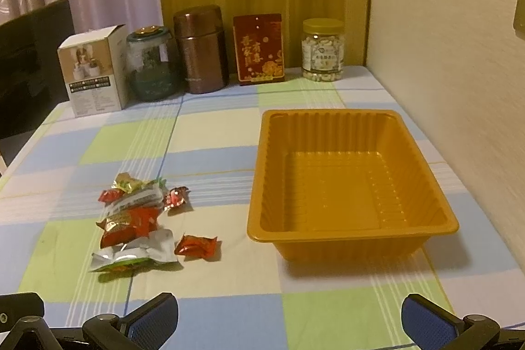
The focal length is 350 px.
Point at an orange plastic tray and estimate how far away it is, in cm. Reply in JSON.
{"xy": [345, 185], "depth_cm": 47.3}
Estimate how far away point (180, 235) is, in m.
0.415
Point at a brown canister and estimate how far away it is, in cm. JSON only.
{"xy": [197, 27], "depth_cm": 63.2}
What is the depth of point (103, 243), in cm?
35.6
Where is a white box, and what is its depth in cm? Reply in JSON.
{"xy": [93, 59], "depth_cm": 59.8}
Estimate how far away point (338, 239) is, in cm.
32.1
